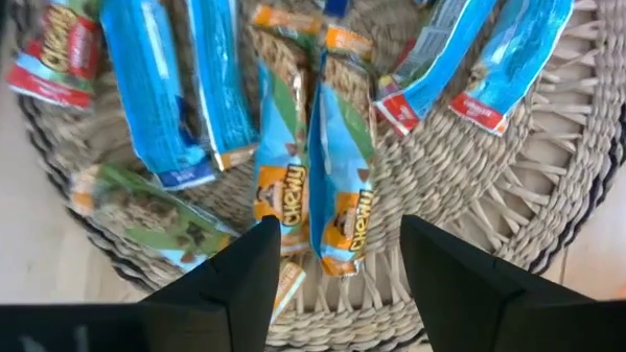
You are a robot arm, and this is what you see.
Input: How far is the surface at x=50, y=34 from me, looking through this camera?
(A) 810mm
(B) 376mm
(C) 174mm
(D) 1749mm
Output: (C) 174mm
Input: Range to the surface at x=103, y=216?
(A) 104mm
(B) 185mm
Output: (B) 185mm
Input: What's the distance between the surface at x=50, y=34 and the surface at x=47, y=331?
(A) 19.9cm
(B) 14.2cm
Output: (A) 19.9cm
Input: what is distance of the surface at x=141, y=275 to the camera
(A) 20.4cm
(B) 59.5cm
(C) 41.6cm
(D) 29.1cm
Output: (A) 20.4cm
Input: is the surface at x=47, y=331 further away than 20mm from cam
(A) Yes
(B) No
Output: (A) Yes
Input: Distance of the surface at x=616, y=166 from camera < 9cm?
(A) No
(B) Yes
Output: (A) No
